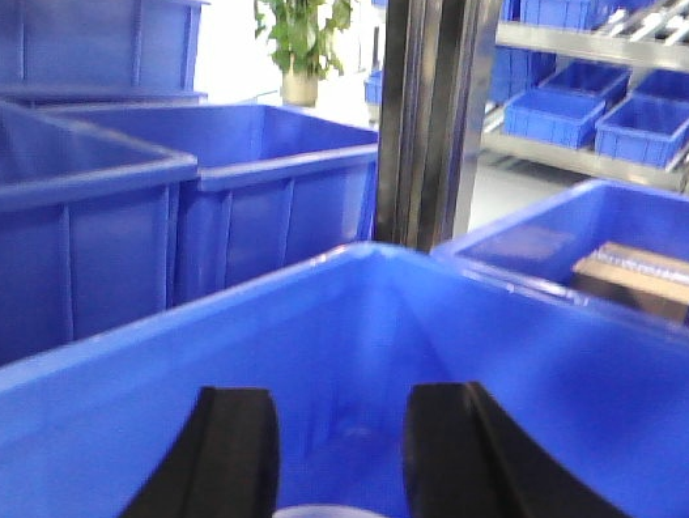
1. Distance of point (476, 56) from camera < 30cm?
No
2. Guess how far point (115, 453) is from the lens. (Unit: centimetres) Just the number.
32.3
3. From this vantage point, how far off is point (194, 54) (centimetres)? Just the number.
110.2
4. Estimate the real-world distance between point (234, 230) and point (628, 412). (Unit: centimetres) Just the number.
39.5
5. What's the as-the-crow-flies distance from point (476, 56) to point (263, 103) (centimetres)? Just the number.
41.3
